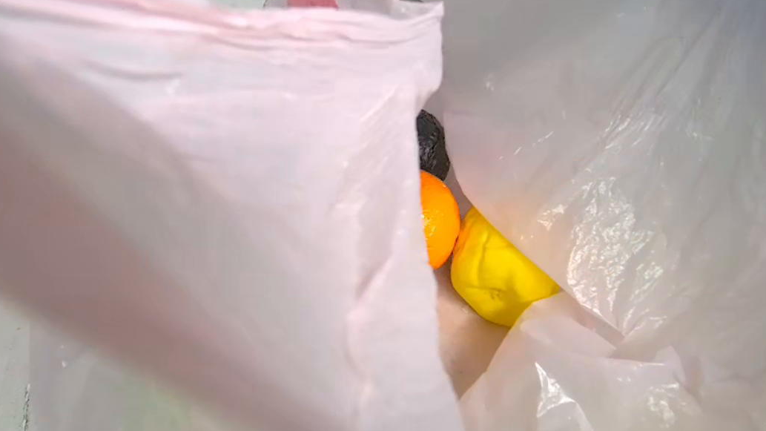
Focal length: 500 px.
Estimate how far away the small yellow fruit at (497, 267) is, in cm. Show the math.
Real size: about 3.9 cm
Endpoints: (466, 302), (515, 248)
Size in pixels = sqrt((515 - 466)^2 + (302 - 248)^2) = 73 px
Distance from the camera = focal length * real size / size in pixels = 500 * 3.9 / 73 = 26.7 cm
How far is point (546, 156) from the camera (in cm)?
25.0
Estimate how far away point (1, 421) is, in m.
0.259
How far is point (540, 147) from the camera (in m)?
0.251
